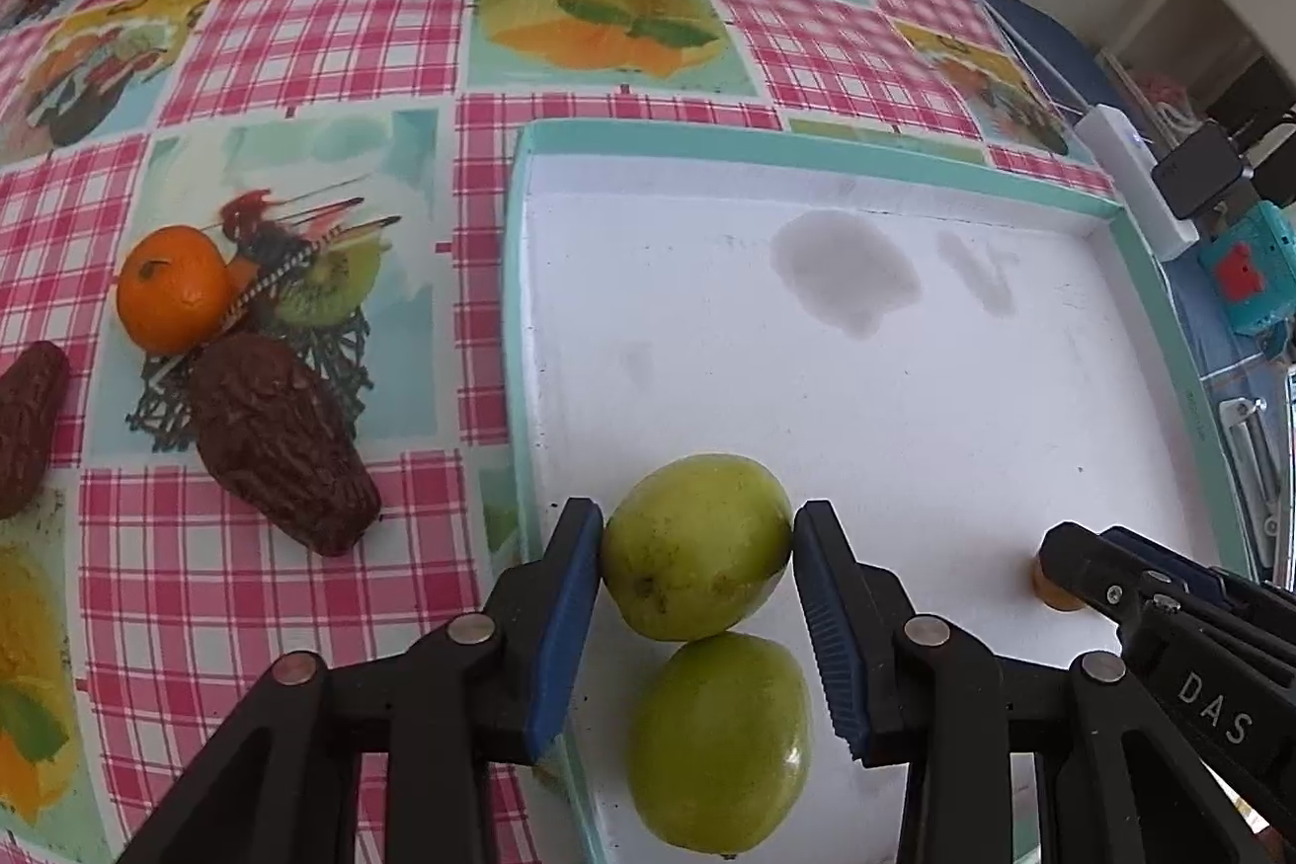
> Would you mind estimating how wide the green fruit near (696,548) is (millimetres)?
41 millimetres
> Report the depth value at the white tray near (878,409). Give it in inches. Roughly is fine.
7 inches
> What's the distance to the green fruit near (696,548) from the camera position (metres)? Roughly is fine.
0.11 metres
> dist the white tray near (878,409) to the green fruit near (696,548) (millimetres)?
97 millimetres
